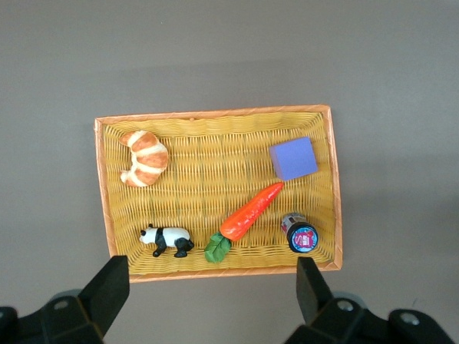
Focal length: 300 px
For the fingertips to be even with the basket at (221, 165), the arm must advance 0.395 m.
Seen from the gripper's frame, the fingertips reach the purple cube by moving 0.112 m to the right, 0.044 m up and 0.334 m forward.
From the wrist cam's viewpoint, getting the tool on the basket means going up.
